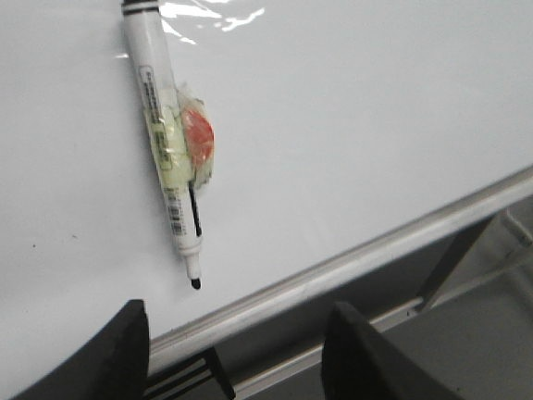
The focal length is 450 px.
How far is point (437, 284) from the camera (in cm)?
59.4
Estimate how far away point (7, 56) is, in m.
0.19
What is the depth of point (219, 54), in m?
0.21
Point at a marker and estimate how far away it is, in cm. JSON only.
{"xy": [142, 27], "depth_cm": 17.9}
